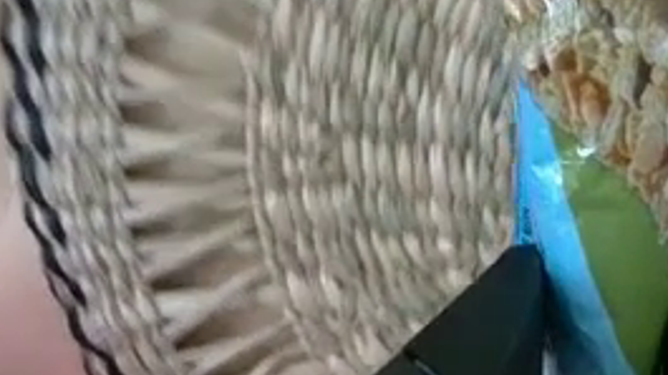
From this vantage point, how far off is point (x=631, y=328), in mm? ~89 millimeters.
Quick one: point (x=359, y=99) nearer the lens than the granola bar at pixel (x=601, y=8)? No.
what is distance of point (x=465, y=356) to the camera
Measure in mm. ~74 millimeters.
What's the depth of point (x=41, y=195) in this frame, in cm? ~23.3 centimeters.
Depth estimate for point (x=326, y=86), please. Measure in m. ~0.206 meters.
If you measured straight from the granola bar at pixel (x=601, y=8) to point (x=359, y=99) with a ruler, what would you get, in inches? ~5.0 inches.
